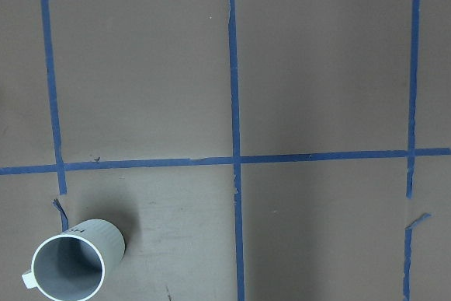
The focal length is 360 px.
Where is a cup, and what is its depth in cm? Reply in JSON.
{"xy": [72, 262], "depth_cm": 48.3}
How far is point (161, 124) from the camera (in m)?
0.479
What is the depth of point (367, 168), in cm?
49.0
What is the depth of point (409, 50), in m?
0.470
